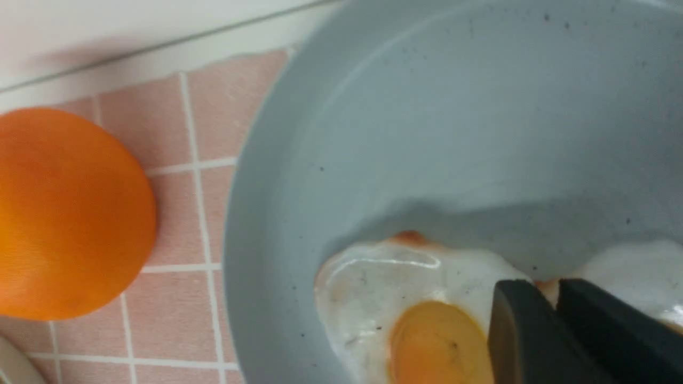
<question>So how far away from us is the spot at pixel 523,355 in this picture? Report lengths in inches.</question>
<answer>3.4</answer>
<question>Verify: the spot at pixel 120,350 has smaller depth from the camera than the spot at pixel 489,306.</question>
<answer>Nope.</answer>
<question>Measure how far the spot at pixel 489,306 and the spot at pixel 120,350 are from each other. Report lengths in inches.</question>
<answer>6.5</answer>
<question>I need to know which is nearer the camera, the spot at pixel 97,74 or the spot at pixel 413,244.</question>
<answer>spot at pixel 413,244</answer>
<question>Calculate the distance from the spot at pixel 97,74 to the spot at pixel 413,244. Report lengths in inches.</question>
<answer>6.2</answer>
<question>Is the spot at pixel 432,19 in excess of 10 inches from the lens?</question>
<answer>Nope.</answer>
